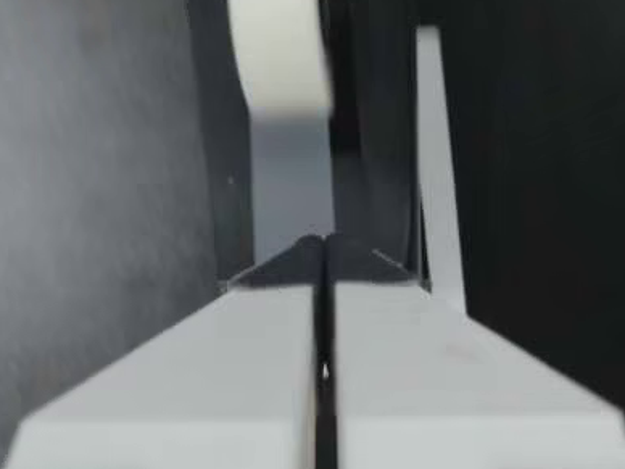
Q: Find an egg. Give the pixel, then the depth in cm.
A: egg not found
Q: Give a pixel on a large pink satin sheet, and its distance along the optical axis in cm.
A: not visible
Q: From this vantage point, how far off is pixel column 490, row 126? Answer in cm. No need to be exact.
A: 29 centimeters
